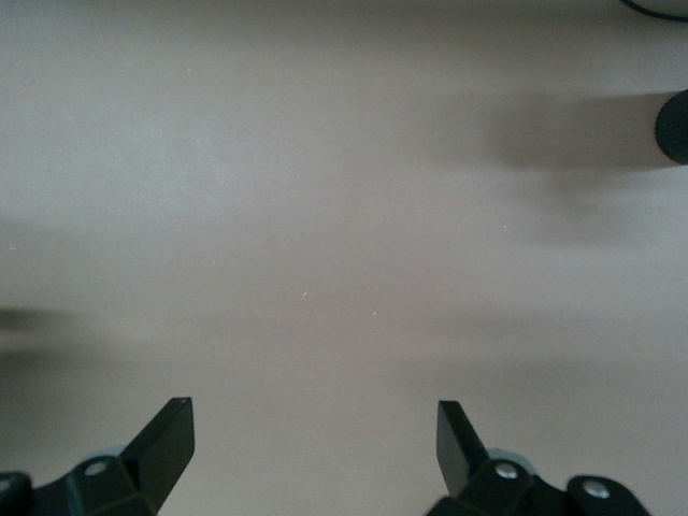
- camera range to the spot at (231, 170) (millimetres): 559
- the spot at (321, 363) distance from the spot at (611, 463) (millimetres): 437
- d(the spot at (646, 332), the spot at (487, 391)) (millimetres): 234
